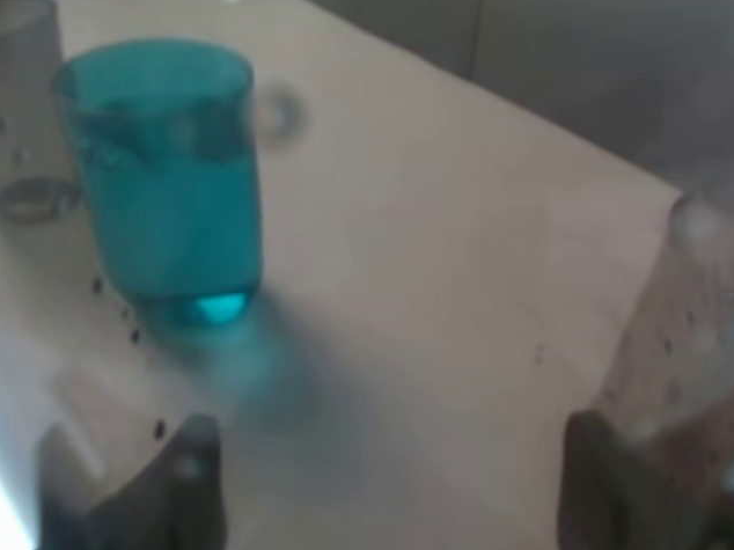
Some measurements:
the spot at pixel (x=479, y=418) depth value - 274 millimeters
the spot at pixel (x=169, y=386) depth from viewpoint - 269 millimeters
sensor-to-spot at pixel (x=276, y=182) distance - 384 millimeters
the spot at pixel (x=361, y=407) camera depth - 275 millimeters
camera depth of the spot at pixel (x=591, y=323) - 308 millimeters
the spot at pixel (x=577, y=249) distance from viewpoint - 346 millimeters
